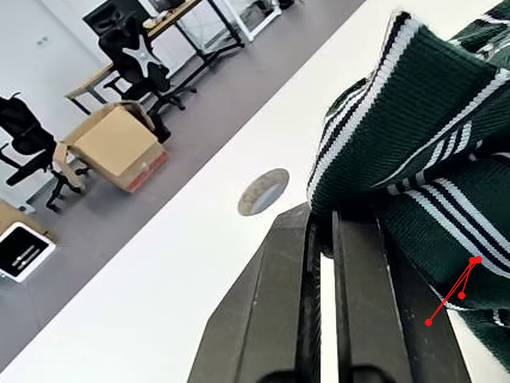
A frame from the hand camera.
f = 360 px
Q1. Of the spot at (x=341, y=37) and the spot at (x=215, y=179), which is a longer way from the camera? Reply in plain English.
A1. The spot at (x=341, y=37) is further away.

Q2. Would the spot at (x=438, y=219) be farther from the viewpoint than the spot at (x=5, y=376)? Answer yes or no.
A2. no

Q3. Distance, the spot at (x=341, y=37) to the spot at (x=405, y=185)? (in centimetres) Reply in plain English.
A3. Just about 48 centimetres.

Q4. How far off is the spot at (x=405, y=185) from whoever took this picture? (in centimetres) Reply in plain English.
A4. Maybe 8 centimetres.

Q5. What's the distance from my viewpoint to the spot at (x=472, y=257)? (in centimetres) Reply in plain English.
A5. It's 8 centimetres away.

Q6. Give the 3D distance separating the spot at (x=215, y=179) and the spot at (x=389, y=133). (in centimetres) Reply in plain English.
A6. Close to 35 centimetres.

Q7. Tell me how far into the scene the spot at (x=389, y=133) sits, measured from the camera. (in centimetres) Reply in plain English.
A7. Its depth is about 7 centimetres.

